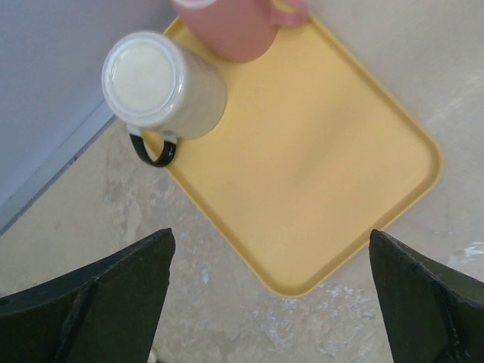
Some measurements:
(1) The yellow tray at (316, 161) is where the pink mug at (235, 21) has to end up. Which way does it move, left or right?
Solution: right
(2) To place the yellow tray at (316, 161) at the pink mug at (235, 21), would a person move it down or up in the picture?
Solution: up
